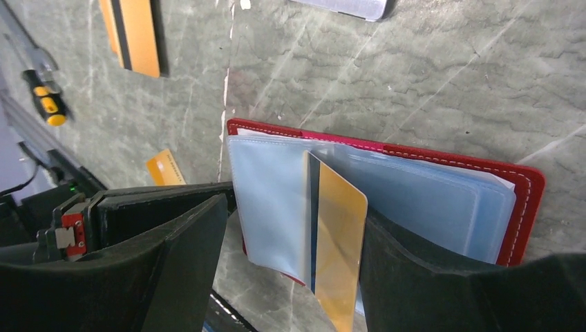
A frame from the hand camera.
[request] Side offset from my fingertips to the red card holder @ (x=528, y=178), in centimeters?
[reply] 8.8 cm to the right
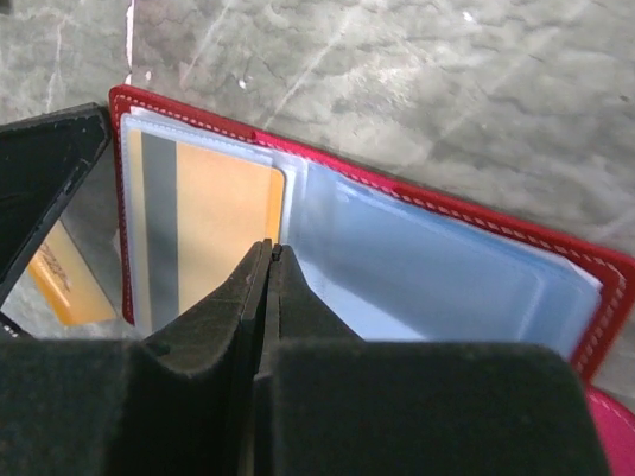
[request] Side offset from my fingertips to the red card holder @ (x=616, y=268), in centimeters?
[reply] 7.8 cm to the right
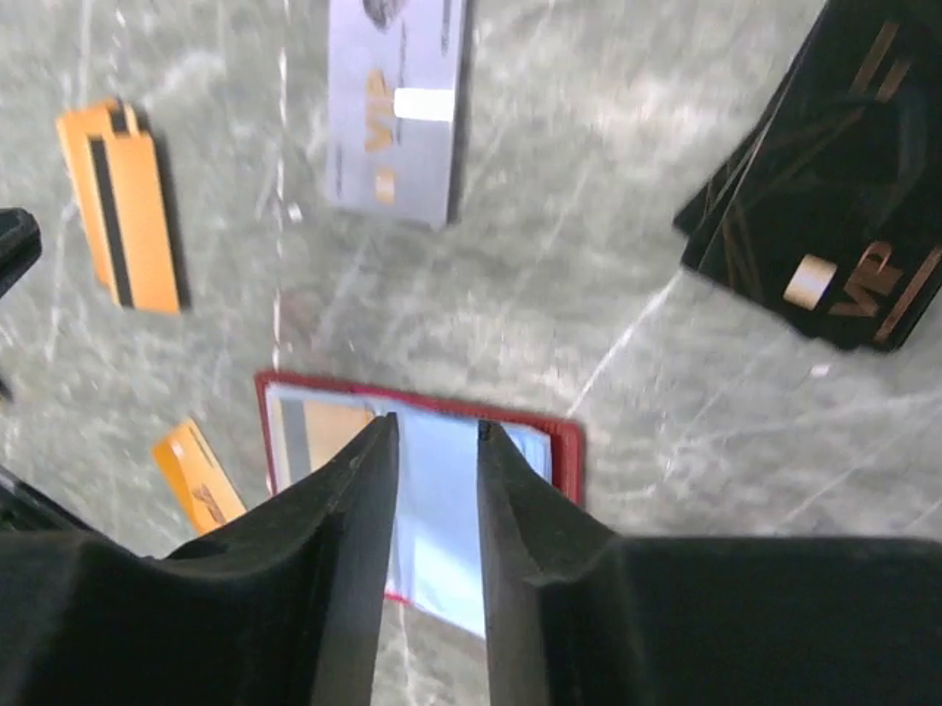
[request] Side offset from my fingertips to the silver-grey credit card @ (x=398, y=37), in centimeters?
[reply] 1.5 cm to the left
